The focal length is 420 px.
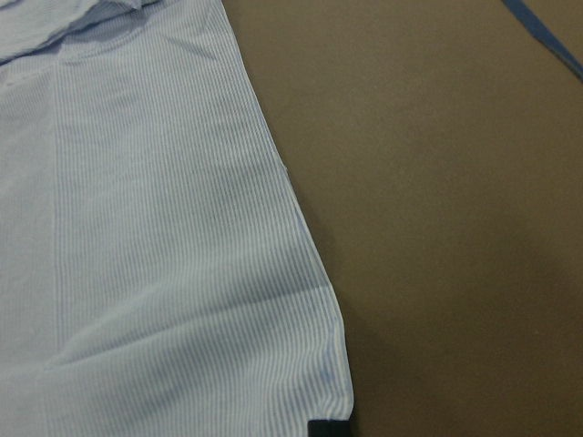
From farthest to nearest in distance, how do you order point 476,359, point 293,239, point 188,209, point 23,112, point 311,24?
point 23,112, point 311,24, point 188,209, point 293,239, point 476,359

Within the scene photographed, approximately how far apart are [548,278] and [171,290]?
0.189 metres

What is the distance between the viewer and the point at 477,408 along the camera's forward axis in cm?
17.6

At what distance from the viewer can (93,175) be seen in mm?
290

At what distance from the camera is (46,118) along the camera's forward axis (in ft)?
1.063

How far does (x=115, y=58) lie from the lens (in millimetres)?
334

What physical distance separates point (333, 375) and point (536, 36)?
8.84 inches

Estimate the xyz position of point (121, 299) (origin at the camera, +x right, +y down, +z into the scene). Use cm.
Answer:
(-9.8, 4.7, 24.0)

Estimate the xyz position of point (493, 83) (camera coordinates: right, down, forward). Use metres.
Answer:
(0.115, -0.077, 0.241)

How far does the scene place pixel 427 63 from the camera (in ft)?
0.850

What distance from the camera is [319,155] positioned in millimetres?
250

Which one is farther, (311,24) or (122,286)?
(311,24)

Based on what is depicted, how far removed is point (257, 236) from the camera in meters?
0.236

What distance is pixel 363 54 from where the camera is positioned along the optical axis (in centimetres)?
27.5

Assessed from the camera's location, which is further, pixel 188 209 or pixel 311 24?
pixel 311 24

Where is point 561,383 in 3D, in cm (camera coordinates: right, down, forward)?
(11.0, 6.8, 17.2)

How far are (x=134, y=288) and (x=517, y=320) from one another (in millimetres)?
199

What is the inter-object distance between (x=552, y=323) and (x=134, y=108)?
0.948ft

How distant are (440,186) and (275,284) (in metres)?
0.101

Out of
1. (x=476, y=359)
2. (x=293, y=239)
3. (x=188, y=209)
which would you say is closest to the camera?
(x=476, y=359)

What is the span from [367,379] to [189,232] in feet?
0.421

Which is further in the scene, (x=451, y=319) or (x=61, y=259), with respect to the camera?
(x=61, y=259)

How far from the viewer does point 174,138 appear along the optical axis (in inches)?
11.16
